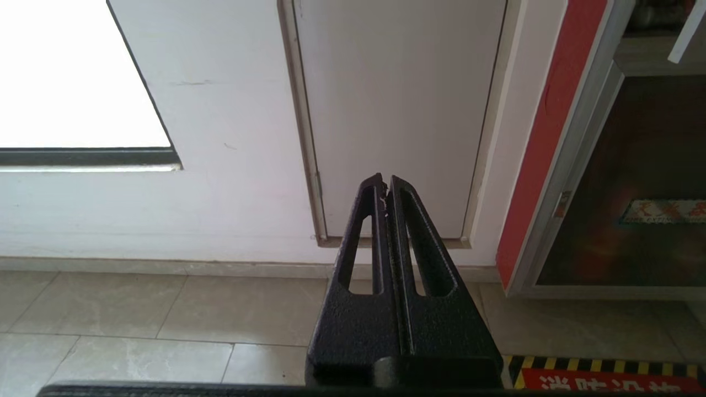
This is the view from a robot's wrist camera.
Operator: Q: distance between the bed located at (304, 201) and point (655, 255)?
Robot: not found
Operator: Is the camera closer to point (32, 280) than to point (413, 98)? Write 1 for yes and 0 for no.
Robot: 0
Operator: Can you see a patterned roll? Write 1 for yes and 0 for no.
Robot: 0
